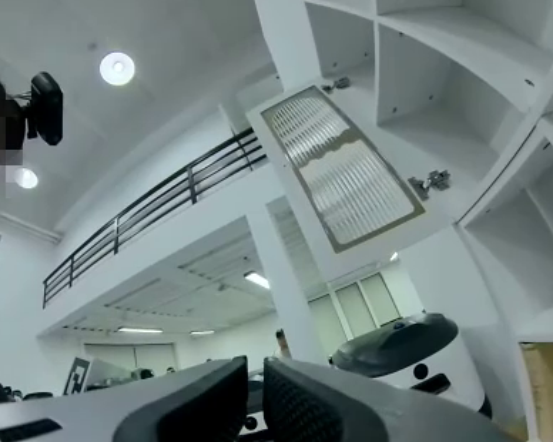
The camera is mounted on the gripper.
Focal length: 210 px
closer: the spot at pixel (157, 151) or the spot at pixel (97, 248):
the spot at pixel (97, 248)
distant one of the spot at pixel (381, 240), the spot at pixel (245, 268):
the spot at pixel (245, 268)
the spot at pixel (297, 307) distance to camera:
1.62 m
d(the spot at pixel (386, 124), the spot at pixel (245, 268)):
3.42 m
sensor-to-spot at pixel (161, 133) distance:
3.76 m
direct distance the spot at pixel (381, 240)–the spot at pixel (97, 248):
4.41 m
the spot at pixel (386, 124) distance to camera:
0.55 m
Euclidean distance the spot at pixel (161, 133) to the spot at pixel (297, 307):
4.01 m
